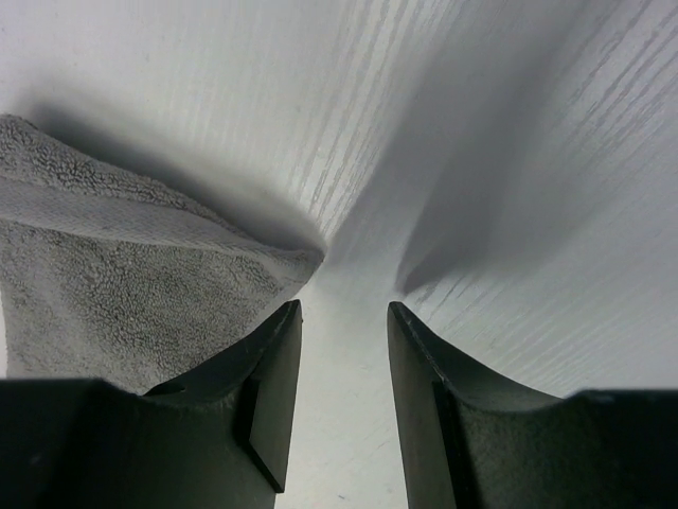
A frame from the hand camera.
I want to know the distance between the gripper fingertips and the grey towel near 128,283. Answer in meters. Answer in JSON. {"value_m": 0.093}
